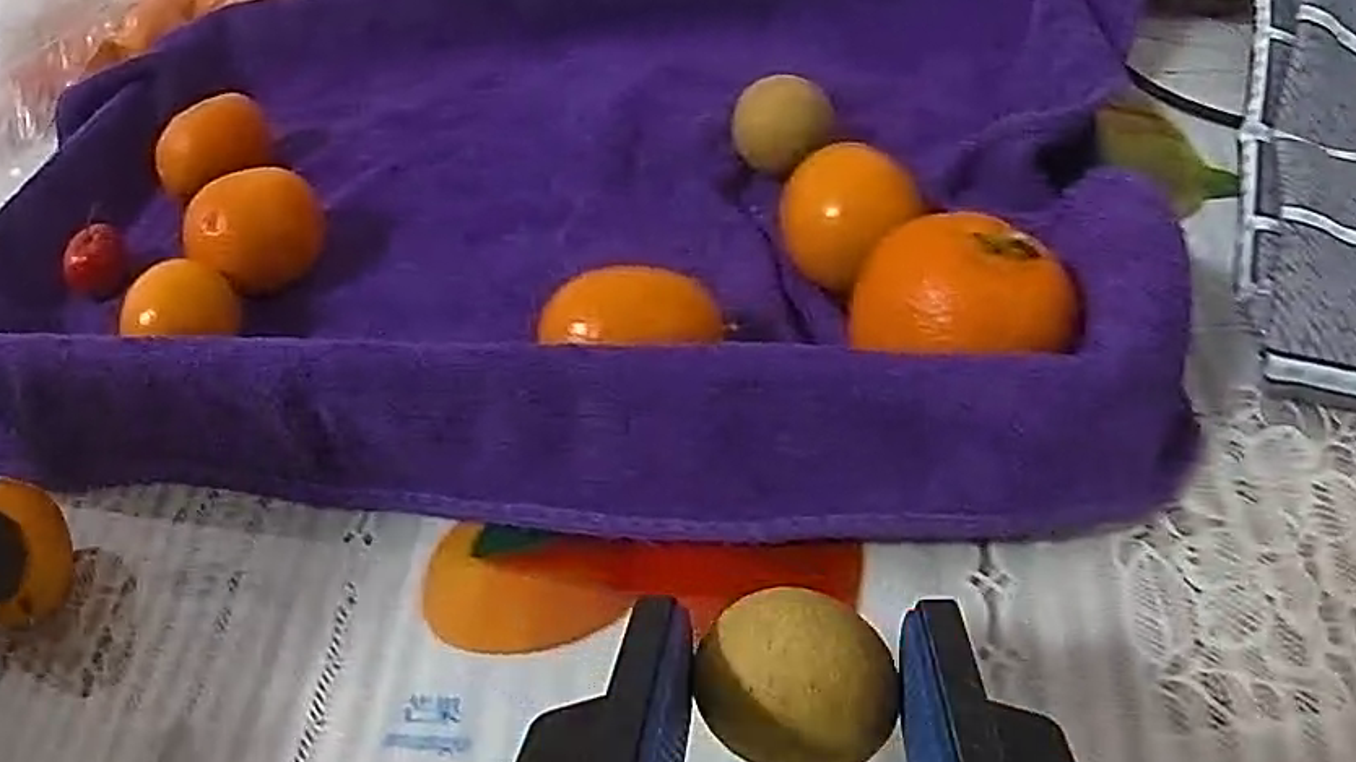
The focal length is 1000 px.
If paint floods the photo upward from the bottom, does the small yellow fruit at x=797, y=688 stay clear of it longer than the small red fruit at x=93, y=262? no
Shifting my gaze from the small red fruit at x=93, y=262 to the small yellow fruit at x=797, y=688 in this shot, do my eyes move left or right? right
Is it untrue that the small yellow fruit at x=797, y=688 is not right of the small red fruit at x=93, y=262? yes
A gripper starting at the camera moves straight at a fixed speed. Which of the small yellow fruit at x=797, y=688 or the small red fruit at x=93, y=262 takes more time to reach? the small red fruit
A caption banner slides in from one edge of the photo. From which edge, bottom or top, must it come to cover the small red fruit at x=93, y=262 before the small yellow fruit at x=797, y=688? top
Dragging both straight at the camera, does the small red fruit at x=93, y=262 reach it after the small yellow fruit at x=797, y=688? yes
